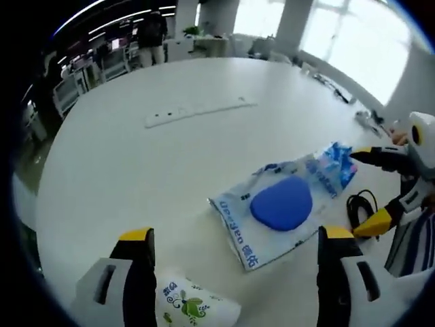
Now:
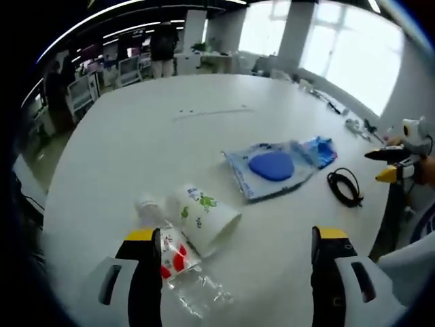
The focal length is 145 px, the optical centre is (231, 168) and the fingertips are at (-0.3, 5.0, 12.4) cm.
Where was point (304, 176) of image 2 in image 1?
[323, 214]
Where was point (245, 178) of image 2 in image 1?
[245, 236]
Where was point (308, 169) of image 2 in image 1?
[328, 201]
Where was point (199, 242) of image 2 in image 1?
out of view
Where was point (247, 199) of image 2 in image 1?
[247, 271]
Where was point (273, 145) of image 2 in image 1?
[283, 165]
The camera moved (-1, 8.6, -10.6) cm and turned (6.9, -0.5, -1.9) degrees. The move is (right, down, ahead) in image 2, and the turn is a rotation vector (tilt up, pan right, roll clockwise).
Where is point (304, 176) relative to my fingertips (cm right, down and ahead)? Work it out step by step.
In image 1: (323, 214)
Lens distortion: too large to triangulate
Depth by eye ≈ 28.6 cm
Right of the camera ≈ 15.7 cm
Down from the camera ≈ 1.7 cm
Offset = (right, down, depth) - fingertips = (15.7, 1.7, 28.6) - (-0.3, 5.0, 12.4) = (16.0, -3.3, 16.2) cm
Would the fingertips close on that exact spot? no
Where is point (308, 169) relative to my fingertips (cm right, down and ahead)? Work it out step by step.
In image 1: (328, 201)
Lens distortion: too large to triangulate
Depth by eye ≈ 30.2 cm
Right of the camera ≈ 17.7 cm
Down from the camera ≈ 0.2 cm
Offset = (right, down, depth) - fingertips = (17.7, 0.2, 30.2) - (-0.3, 5.0, 12.4) = (18.0, -4.8, 17.8) cm
Would the fingertips close on that exact spot? no
